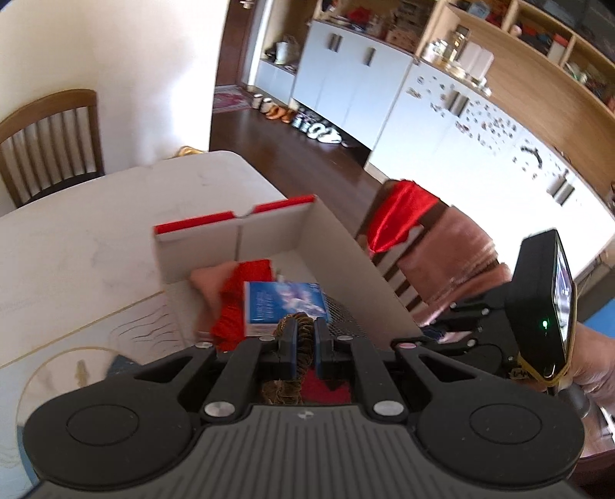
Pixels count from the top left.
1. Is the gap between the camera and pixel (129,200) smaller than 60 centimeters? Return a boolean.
True
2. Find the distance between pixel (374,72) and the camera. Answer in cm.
Estimated at 171.0 centimeters.
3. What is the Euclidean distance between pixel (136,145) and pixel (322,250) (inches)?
That's roughly 44.3 inches.
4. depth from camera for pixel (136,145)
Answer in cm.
It's roughly 104.8 centimeters from the lens.
